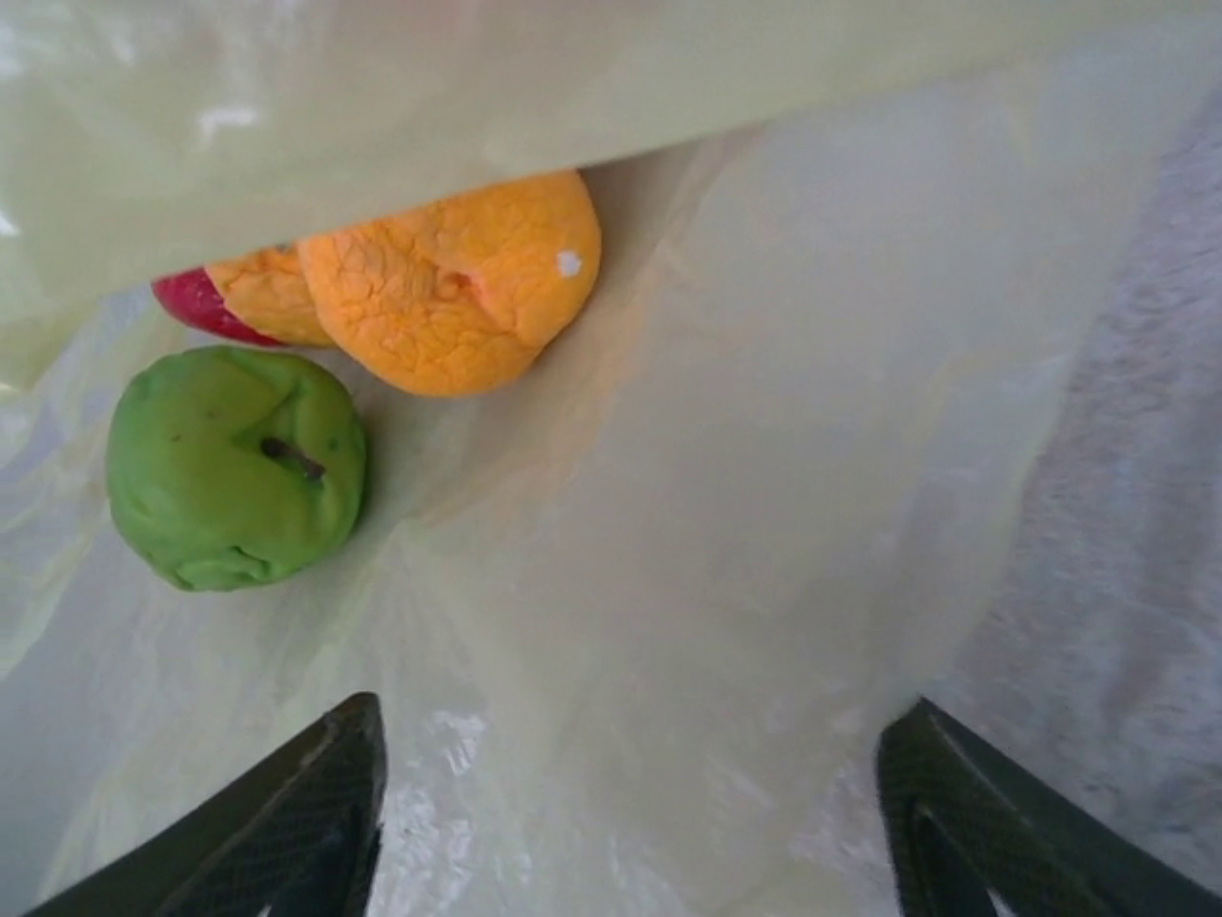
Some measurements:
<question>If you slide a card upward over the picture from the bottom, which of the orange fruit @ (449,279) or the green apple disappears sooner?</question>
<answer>the green apple</answer>
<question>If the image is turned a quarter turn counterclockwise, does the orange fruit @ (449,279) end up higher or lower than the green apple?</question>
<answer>higher</answer>
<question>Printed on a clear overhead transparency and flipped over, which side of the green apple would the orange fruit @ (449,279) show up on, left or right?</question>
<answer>left</answer>
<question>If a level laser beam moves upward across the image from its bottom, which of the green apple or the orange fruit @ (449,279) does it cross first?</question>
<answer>the green apple</answer>
